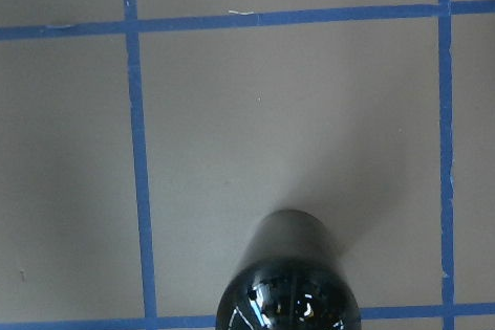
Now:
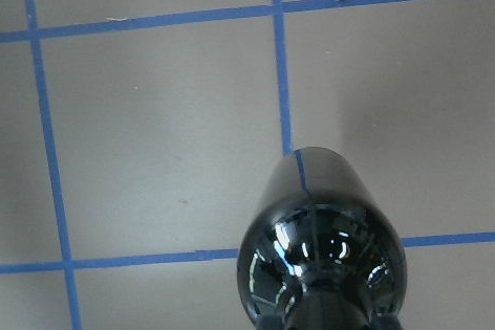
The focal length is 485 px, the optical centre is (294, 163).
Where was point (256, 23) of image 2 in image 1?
[416, 25]
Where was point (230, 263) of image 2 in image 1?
hidden
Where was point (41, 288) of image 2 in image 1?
out of view
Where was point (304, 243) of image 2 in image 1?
moved
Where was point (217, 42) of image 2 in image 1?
[366, 46]
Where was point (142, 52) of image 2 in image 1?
[269, 56]
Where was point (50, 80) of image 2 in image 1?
[148, 85]
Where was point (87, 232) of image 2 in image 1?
[179, 280]
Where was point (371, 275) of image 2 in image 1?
moved
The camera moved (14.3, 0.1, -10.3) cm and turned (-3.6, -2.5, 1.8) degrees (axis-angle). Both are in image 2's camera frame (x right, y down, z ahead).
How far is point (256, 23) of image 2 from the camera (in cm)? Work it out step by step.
Match in image 1: (416, 25)
Lens distortion: small
Without the rotation = (416, 25) rotated by (3.6, 2.5, -1.8) degrees = (436, -15)
Disparity in x = 436 - 256 = 180 px
Pixels from centre = 436 - 294 = 142 px
Depth = (focal length · move right - pixels from centre · move ahead) / disparity = (485 · 14.3 - 142 · (-10.3)) / 180 = (6935.5 - (-1462.6)) / 180 = 8398.1 / 180 = 46.7 cm
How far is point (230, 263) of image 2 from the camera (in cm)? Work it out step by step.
Match in image 1: hidden, so can't triangulate
Estimated depth ≈ 50.3 cm
